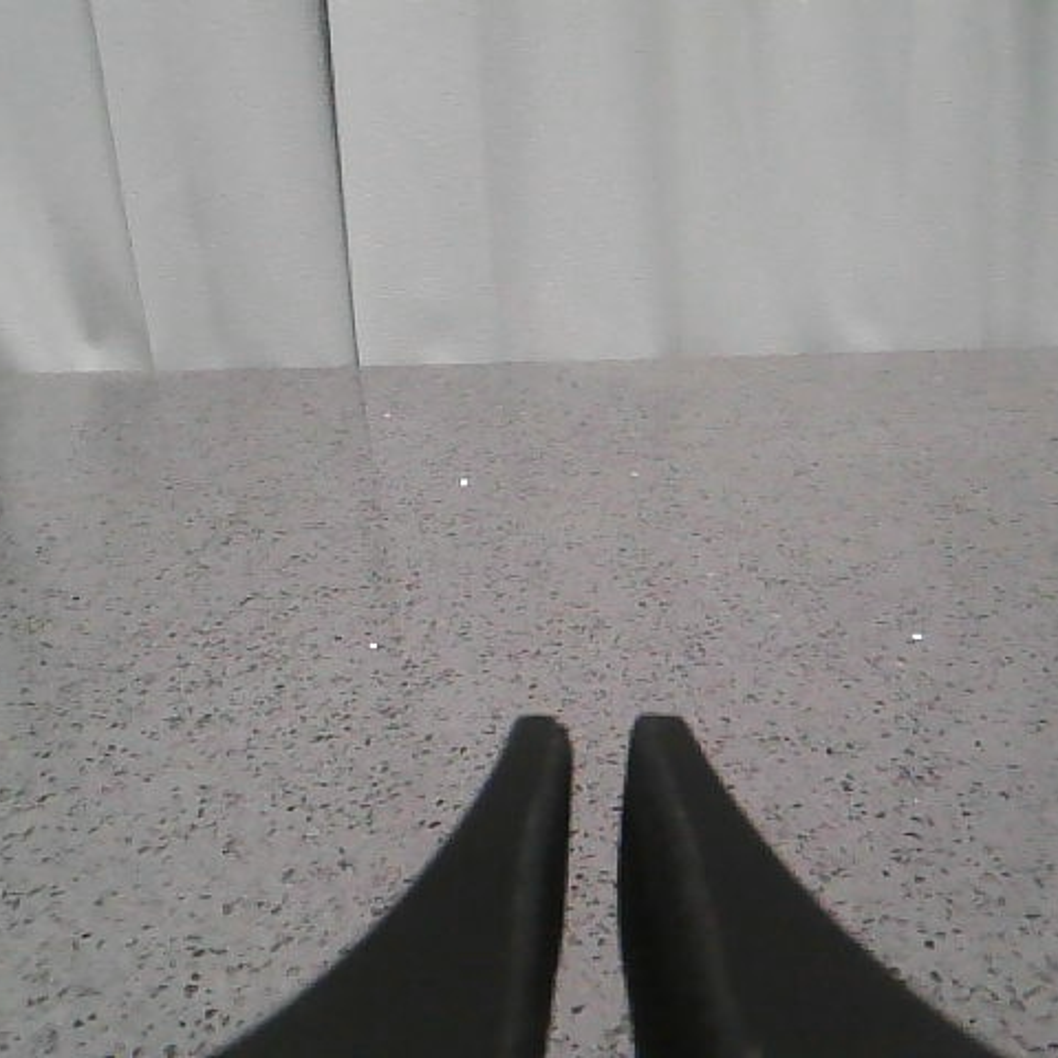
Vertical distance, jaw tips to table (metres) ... 0.095
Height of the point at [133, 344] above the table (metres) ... 0.017
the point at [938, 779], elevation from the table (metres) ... 0.000
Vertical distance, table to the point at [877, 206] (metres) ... 0.081
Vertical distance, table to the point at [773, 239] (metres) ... 0.063
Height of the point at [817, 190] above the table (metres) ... 0.090
